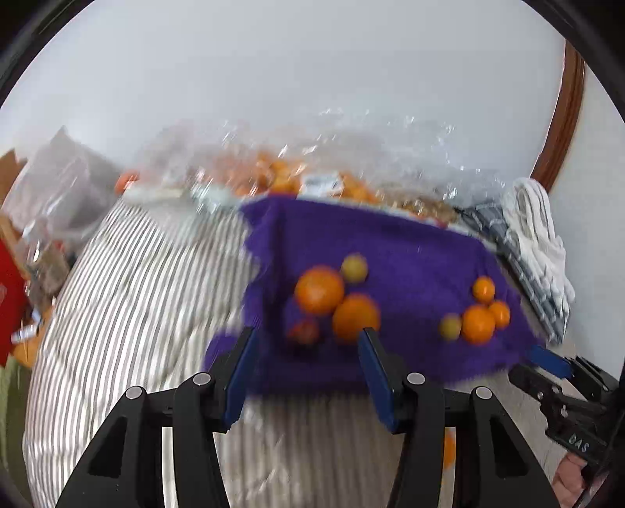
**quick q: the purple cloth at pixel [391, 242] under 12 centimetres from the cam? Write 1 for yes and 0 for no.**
0

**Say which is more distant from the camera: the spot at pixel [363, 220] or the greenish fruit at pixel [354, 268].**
The spot at pixel [363, 220].

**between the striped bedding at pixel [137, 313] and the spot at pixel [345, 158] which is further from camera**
The spot at pixel [345, 158].

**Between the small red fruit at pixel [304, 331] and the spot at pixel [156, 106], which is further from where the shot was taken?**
The spot at pixel [156, 106].

